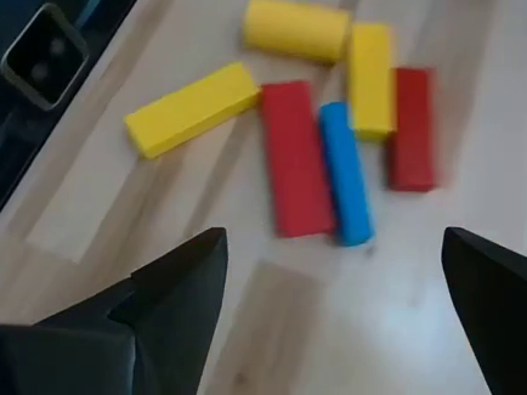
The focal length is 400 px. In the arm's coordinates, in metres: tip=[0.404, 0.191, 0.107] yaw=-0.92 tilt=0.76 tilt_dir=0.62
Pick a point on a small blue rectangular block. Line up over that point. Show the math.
Small blue rectangular block: at (356, 230)
Where the gripper would land: (309, 293)
Error right in the picture ≈ 0.022 m
Error up in the picture ≈ 0.027 m
Picture right, in the arm's axes = (cos(yaw), sin(yaw)) = (cos(-0.92), sin(-0.92)) = (0.606, -0.796)
Picture up, in the arm's axes = (-sin(yaw), cos(yaw)) = (0.796, 0.606)
Move = error right · picture right + error up · picture up = 0.022 · (0.606, -0.796) + 0.027 · (0.796, 0.606) = (0.035, -0.001) m
Target = tip + move = (0.404, 0.191) + (0.035, -0.001) = (0.439, 0.190) m
Length of the move = √(0.035² + (-0.001)²) = 0.035 m
Already lined up (within 0.02 m)? 0.035 ≥ 0.02, so no
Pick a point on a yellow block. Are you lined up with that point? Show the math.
Yellow block: at (188, 111)
Where the gripper would land: (309, 293)
Error right in the picture ≈ -0.069 m
Error up in the picture ≈ 0.095 m
Picture right, in the arm's axes = (cos(yaw), sin(yaw)) = (cos(-0.92), sin(-0.92)) = (0.606, -0.796)
Picture up, in the arm's axes = (-sin(yaw), cos(yaw)) = (0.796, 0.606)
Move = error right · picture right + error up · picture up = -0.069 · (0.606, -0.796) + 0.095 · (0.796, 0.606) = (0.034, 0.112) m
Target = tip + move = (0.404, 0.191) + (0.034, 0.112) = (0.438, 0.303) m
Length of the move = √(0.034² + 0.112²) = 0.117 m
Lined up (within 0.02 m)? 0.117 ≥ 0.02, so no
